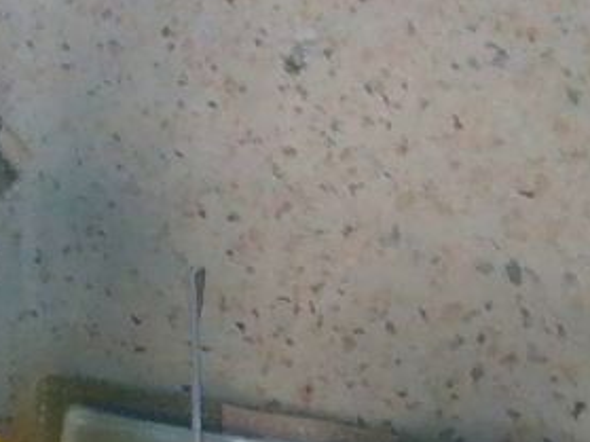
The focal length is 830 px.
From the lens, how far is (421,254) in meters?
0.18

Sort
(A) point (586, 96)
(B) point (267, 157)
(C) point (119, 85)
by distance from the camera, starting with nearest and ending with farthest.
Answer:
(A) point (586, 96) → (B) point (267, 157) → (C) point (119, 85)

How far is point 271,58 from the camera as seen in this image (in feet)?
0.68

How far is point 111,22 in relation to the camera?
23.1cm

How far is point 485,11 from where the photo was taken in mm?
186

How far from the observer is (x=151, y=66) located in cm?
22.3

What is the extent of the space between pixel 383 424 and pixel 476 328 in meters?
0.03

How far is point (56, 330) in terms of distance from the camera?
223mm

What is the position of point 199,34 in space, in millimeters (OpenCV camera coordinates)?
(-25, -47, 218)

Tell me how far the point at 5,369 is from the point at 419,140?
0.13m

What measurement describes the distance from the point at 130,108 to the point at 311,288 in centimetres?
7.3

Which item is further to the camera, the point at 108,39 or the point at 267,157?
the point at 108,39

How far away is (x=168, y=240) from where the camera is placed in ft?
0.69

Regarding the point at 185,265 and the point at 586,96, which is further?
the point at 185,265

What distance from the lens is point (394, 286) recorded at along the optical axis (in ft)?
0.60

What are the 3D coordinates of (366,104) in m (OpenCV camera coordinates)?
(0.016, -0.026, 0.194)

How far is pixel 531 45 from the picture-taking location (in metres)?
0.18

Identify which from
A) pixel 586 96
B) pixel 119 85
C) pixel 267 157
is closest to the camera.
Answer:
pixel 586 96

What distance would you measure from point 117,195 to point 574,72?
11.4cm

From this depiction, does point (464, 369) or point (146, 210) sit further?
point (146, 210)

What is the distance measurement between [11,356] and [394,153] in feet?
0.40

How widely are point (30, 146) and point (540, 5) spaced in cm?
13.9

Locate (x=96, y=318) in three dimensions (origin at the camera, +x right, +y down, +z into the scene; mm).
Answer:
(-53, 26, 218)
